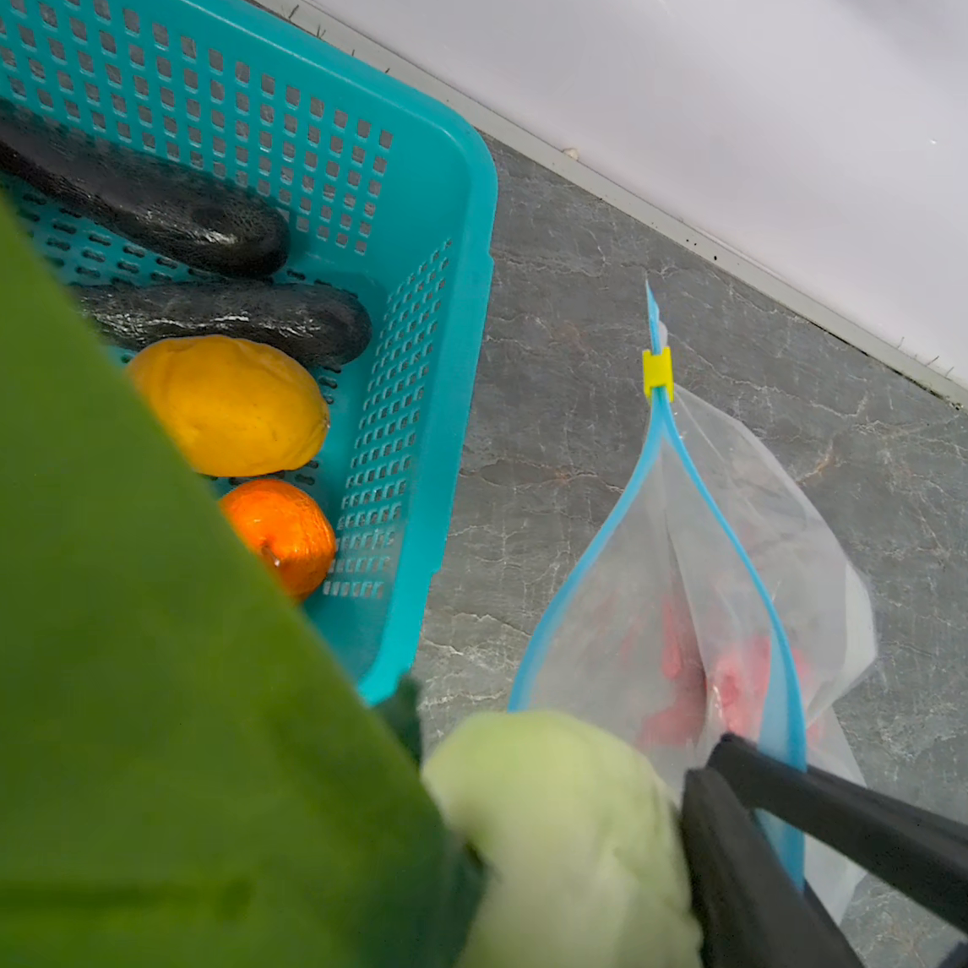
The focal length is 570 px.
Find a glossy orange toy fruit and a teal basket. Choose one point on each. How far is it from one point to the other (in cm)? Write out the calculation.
Glossy orange toy fruit: pixel (275, 517), depth ~ 26.3 cm
Teal basket: pixel (179, 73), depth ~ 25.1 cm
Offset across the image ~ 18.7 cm
Depth offset = 26.3 - 25.1 = 1.2 cm
Distance = sqrt(offset across the image**2 + depth offset**2) = sqrt(18.7**2 + 1.2**2) = 18.7 cm
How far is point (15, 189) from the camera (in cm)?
27.6
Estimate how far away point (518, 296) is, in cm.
39.0
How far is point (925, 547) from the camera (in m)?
0.524
